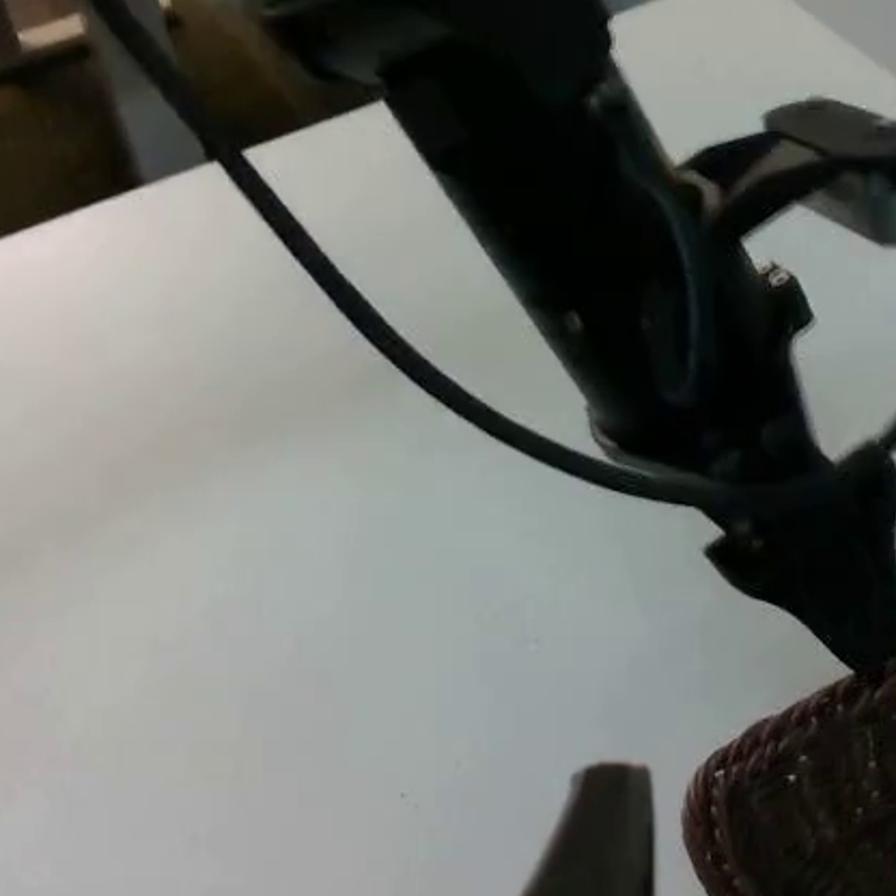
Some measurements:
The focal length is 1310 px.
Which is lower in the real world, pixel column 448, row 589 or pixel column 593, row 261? Pixel column 448, row 589 is lower.
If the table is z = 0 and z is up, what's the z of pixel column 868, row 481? It's 8.6 in up.
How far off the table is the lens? It's 19.6 in up.
